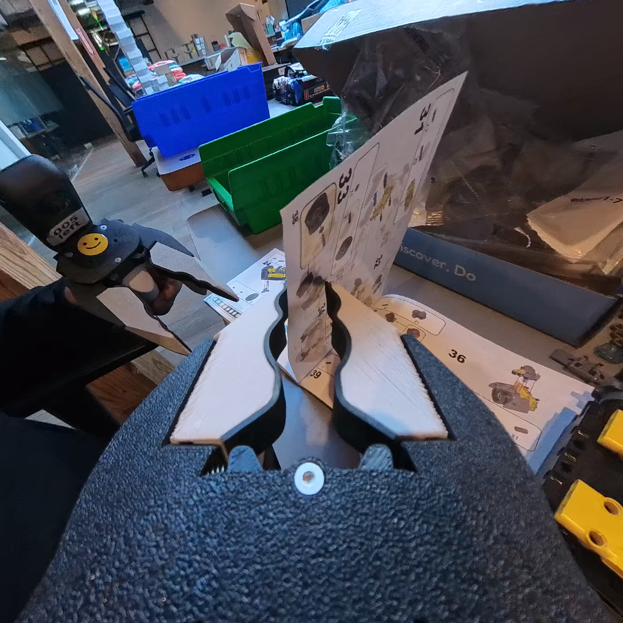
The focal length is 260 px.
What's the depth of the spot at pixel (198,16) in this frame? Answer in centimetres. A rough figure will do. 499 cm
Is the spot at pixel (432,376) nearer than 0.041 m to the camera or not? Nope
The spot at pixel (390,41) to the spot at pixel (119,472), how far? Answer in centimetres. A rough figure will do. 35 cm
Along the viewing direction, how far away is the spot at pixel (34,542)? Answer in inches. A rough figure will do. 7 in
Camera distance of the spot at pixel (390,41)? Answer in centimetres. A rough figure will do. 24 cm
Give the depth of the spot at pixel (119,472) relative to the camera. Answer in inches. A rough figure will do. 2 in
